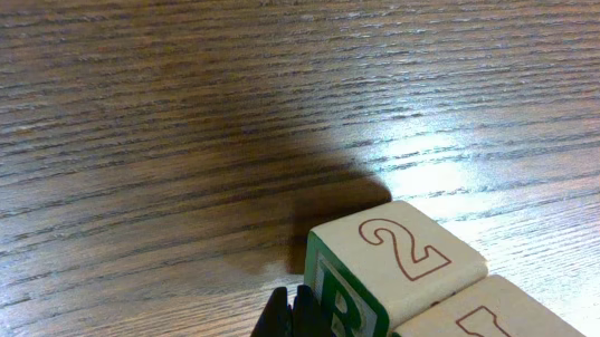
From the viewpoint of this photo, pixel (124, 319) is 3.6 inches away.
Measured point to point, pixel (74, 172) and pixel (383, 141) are 2.9 inches apart.
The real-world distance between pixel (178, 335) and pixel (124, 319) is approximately 0.6 inches.
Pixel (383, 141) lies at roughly 3.8 inches from the camera.
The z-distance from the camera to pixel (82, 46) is 2.6 inches.
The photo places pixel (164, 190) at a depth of 3.2 inches.
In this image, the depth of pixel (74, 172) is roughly 2.9 inches.
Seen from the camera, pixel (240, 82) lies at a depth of 3.1 inches.
